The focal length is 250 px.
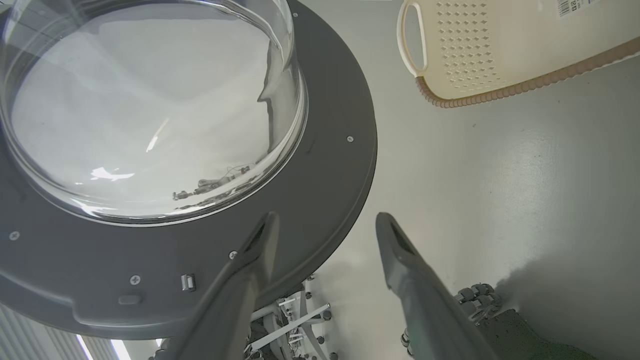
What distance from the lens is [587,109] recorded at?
0.966ft

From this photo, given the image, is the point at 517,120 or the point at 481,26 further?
the point at 517,120

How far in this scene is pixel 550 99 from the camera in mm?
336

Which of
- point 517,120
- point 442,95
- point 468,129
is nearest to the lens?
point 442,95

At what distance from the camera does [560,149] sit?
33.5cm

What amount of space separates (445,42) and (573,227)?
31.3 centimetres

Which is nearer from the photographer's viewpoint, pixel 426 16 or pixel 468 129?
pixel 426 16

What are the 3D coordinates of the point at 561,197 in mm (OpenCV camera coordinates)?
(350, -5, 340)

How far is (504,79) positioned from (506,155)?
14.3cm

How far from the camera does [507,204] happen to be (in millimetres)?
428

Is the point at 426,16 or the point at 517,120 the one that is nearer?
the point at 426,16

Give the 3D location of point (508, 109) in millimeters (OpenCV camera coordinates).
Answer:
(315, -151, 398)

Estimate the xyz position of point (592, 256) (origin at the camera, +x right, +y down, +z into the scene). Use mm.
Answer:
(370, 76, 311)

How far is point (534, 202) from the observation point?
379 mm

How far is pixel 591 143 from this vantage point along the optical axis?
298mm

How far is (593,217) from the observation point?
306 mm

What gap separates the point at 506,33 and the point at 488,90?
11.1cm

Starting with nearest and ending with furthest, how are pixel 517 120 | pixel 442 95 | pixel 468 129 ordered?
pixel 442 95 → pixel 517 120 → pixel 468 129

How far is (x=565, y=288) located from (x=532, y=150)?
0.21 m

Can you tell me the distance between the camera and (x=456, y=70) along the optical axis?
32.7 cm

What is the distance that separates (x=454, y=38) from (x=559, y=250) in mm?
343

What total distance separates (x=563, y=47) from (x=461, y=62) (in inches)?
4.96

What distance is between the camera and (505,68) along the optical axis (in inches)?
13.13
